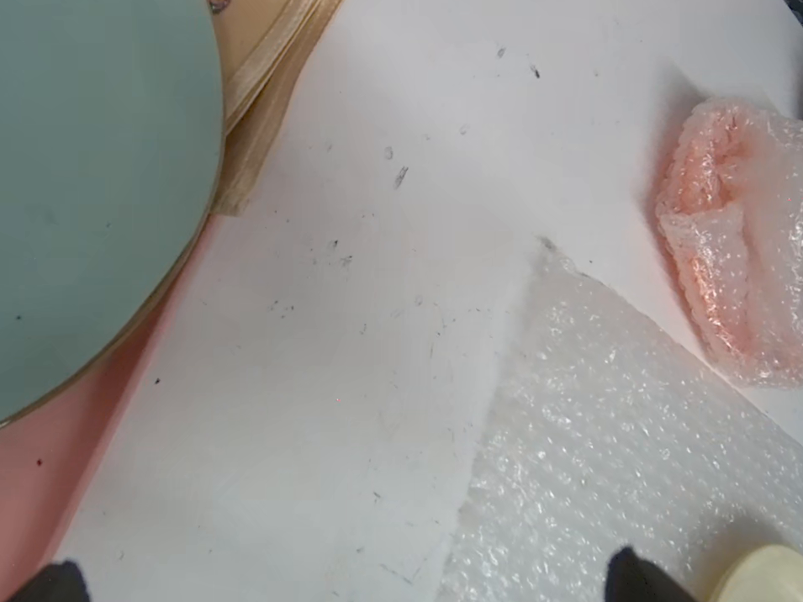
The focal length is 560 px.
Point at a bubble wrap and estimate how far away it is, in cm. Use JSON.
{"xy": [776, 220], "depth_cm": 28.4}
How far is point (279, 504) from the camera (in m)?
0.193
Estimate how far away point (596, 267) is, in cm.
28.8
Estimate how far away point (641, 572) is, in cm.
9.1
